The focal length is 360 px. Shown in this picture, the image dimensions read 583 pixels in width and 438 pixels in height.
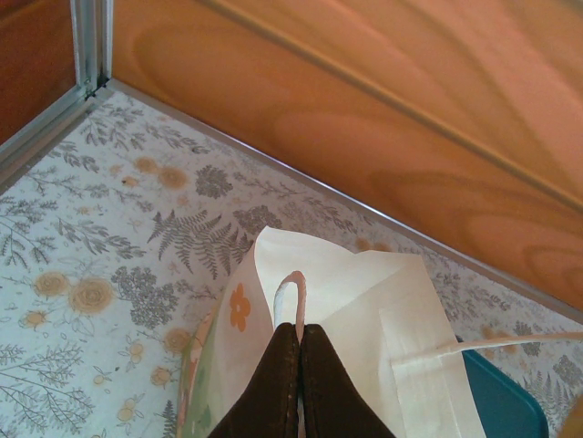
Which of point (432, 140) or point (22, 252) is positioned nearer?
point (22, 252)

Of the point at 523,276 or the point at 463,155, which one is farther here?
the point at 523,276

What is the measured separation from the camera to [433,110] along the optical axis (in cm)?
51.8

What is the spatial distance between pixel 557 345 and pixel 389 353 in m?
0.61

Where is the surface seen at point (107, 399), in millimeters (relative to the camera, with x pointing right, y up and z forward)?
(-179, -176, 341)

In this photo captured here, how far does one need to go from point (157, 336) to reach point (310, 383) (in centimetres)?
37.4

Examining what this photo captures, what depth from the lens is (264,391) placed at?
60mm

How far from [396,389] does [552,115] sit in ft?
1.52

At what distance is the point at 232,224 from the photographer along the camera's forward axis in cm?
50.8

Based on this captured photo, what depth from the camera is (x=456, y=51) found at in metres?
0.45

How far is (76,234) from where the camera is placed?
0.41 meters

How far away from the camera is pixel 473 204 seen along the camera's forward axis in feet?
2.04

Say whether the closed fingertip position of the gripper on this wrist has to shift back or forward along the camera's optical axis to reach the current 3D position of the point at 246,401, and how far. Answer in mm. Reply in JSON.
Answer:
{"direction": "back", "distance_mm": 38}

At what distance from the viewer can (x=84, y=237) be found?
0.41 metres

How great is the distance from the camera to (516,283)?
27.68 inches

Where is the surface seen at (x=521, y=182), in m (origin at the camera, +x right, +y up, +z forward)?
(0.372, 0.056, 0.571)

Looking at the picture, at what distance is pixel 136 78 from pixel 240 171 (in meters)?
0.24

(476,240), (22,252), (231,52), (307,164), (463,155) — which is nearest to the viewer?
(22,252)

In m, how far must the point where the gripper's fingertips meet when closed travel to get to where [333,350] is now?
0.02

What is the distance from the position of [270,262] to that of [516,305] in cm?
64.0

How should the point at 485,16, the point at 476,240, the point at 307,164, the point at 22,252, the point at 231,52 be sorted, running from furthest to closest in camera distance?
the point at 476,240 → the point at 307,164 → the point at 231,52 → the point at 485,16 → the point at 22,252

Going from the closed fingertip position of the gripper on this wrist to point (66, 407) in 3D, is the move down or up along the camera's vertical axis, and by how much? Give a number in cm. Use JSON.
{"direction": "down", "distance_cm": 14.2}

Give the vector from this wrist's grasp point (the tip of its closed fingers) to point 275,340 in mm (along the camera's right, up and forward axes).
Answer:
(-5, 5, -16)

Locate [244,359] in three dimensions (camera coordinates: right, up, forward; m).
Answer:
(-0.022, -0.064, 0.161)

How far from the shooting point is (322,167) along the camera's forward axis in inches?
25.03

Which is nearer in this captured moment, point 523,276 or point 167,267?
point 167,267

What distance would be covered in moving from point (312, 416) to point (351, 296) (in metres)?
0.20
